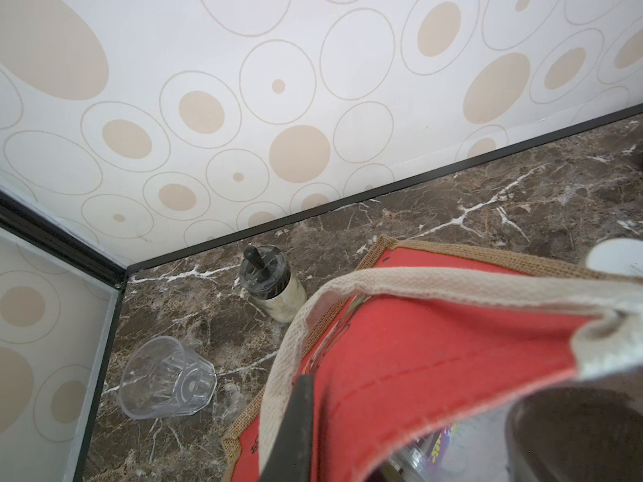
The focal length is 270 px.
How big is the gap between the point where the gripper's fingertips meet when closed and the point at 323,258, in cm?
36.0

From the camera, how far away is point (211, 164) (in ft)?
1.428

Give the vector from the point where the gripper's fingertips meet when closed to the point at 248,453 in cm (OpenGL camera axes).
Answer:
(-8.7, -18.8, -22.7)

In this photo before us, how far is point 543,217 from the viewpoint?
41.1cm

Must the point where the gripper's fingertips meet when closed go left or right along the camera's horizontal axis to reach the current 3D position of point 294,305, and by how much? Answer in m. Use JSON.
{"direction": "left", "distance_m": 0.038}

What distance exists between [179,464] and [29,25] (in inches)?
19.20

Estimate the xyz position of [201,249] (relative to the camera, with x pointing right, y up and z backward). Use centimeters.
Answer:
(-24.0, -1.5, -53.8)

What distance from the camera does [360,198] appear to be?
1.712 ft

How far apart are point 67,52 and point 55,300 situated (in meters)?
0.369

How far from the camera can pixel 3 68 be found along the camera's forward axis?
0.291m

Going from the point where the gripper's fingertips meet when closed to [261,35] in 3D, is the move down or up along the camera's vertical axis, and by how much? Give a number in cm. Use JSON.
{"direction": "up", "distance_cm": 28.0}

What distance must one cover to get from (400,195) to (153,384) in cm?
46.4

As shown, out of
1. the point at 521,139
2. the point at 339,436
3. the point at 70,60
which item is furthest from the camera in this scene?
the point at 521,139

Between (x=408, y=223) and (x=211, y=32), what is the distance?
366 millimetres

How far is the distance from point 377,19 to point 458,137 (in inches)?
10.06

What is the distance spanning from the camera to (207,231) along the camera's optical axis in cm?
53.9

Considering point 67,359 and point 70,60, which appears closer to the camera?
point 70,60

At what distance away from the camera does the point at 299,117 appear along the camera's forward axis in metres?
0.408

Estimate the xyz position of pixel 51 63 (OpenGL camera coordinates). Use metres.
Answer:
(-0.300, 0.185, -0.298)

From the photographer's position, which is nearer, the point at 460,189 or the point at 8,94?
the point at 8,94

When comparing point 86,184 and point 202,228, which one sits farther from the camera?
point 202,228

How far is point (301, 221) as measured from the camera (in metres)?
0.506

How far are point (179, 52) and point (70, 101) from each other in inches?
5.84

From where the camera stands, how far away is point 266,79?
359mm

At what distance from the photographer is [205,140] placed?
404mm

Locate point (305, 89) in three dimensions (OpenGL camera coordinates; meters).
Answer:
(-0.023, 0.200, -0.379)

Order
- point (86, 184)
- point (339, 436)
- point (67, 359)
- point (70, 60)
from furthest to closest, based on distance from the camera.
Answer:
point (67, 359), point (86, 184), point (70, 60), point (339, 436)
